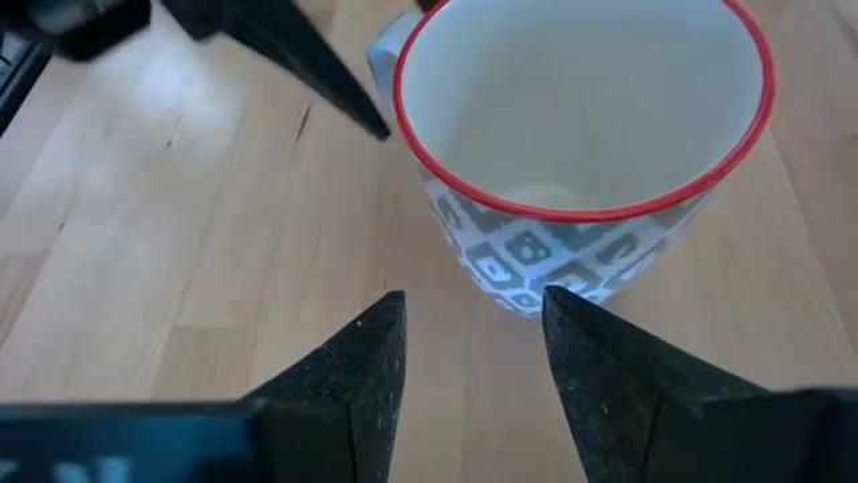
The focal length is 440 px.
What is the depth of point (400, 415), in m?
0.17
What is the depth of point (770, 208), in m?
0.18
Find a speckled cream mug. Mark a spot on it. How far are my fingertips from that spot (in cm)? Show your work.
Where the fingertips would meet: at (470, 316), depth ≈ 10.9 cm
Speckled cream mug: at (582, 106), depth ≈ 14.9 cm
Forward = object depth − fingertip depth = 14.9 − 10.9 = 4.0 cm
Right of the fingertips ≈ 4.2 cm
Down from the fingertips ≈ -6.5 cm
Total distance = √(forward² + right² + down²) = √(4.0² + 4.2² + (-6.5)²) = 8.7 cm
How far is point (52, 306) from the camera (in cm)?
22.8
